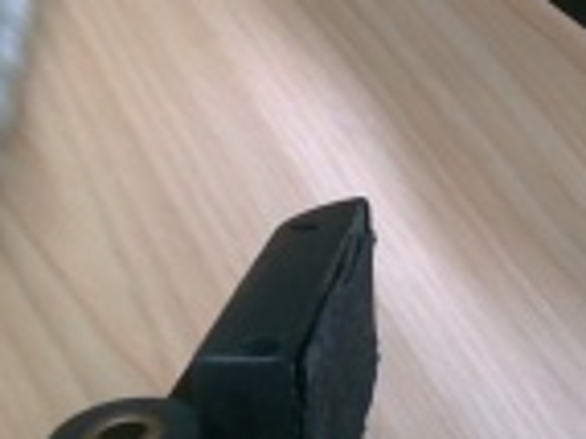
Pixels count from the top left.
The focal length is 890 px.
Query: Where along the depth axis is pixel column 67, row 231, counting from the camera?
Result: Approx. 158 mm
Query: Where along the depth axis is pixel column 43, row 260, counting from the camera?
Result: Approx. 155 mm
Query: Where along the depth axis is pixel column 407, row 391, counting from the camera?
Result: Approx. 150 mm
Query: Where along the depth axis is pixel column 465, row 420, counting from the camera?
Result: Approx. 149 mm
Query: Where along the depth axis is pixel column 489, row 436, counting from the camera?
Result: Approx. 148 mm
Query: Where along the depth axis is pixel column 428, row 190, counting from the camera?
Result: Approx. 169 mm
